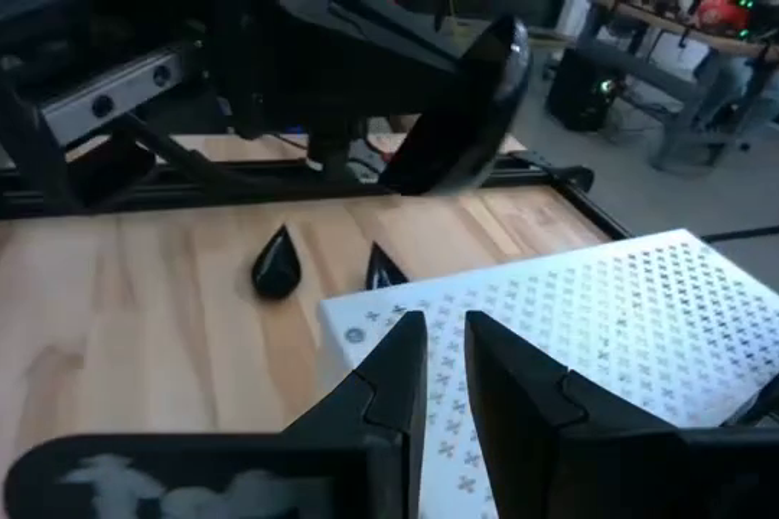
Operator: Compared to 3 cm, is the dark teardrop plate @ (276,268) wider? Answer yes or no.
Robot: Yes
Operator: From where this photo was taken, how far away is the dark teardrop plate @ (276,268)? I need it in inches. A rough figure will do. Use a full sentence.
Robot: The camera is separated from the dark teardrop plate @ (276,268) by 18 in.
